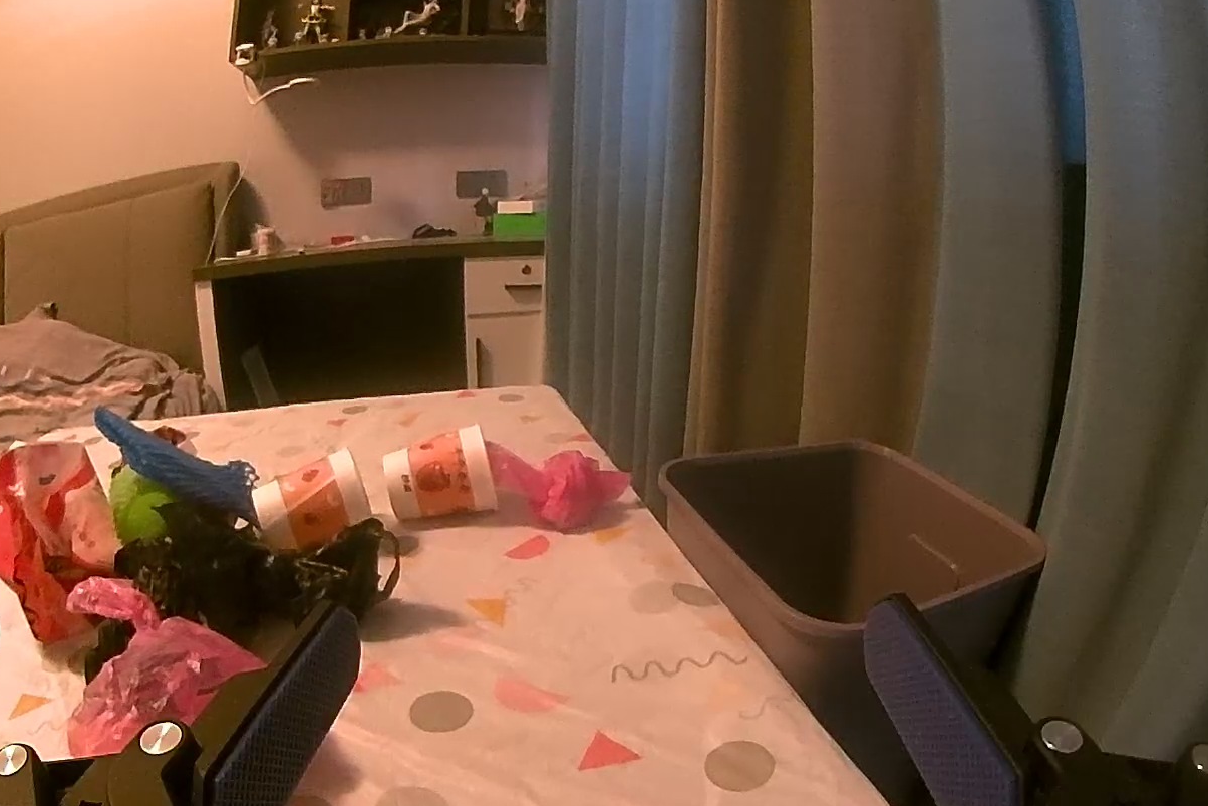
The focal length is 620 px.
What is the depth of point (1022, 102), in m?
0.313
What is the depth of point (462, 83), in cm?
178.2
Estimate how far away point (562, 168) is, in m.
1.286
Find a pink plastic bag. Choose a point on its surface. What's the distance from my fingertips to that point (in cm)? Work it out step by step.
Where the fingertips would meet: at (613, 606), depth ≈ 12.9 cm
Pink plastic bag: at (569, 489), depth ≈ 44.5 cm
Forward = object depth − fingertip depth = 44.5 − 12.9 = 31.6 cm
Right of the fingertips ≈ -2.9 cm
Down from the fingertips ≈ 0.2 cm
Straight-line distance = √(forward² + right² + down²) = √(31.6² + (-2.9)² + 0.2²) = 31.7 cm
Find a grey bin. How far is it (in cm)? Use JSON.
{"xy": [798, 539], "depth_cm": 53.5}
